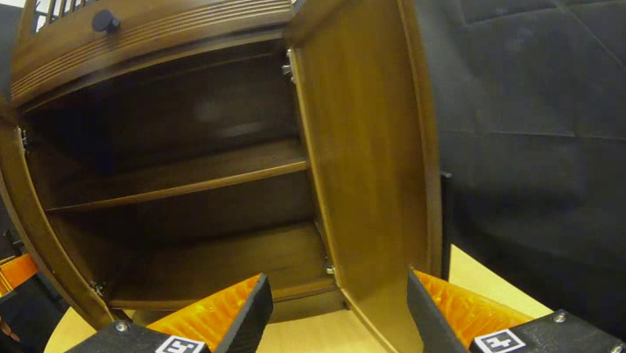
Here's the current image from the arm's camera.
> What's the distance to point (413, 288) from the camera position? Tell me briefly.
The depth of point (413, 288) is 0.129 metres.
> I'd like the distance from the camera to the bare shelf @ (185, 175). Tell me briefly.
The bare shelf @ (185, 175) sits 0.491 metres from the camera.
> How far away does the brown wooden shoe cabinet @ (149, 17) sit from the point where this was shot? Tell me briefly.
Measured from the camera, the brown wooden shoe cabinet @ (149, 17) is 0.301 metres away.
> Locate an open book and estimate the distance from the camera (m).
I can't find the open book in this picture.
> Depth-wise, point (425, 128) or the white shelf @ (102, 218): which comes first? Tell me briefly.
The camera can't see the white shelf from here.
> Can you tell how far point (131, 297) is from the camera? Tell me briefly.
The camera sees point (131, 297) at a depth of 0.487 metres.
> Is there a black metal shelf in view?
no
